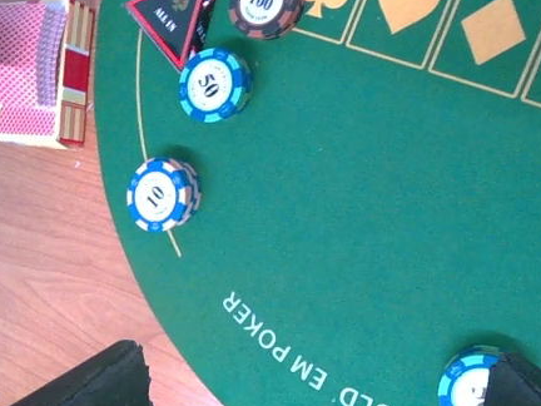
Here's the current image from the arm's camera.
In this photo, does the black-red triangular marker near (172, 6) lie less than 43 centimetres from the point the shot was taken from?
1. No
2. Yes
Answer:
2
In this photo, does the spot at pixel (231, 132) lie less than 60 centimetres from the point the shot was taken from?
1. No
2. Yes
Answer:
2
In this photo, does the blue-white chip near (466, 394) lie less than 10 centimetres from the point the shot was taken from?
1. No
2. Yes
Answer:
1
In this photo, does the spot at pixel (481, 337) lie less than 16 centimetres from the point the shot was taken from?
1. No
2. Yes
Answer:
1
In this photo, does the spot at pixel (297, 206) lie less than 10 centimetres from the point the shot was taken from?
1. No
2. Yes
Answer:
1
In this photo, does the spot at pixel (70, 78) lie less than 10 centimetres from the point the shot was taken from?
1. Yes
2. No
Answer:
2
